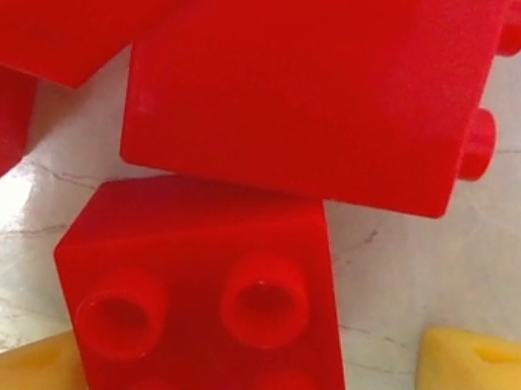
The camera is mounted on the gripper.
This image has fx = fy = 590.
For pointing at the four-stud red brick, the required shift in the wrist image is up.
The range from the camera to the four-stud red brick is 0.069 m.
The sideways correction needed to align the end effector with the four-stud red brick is 0.007 m left.
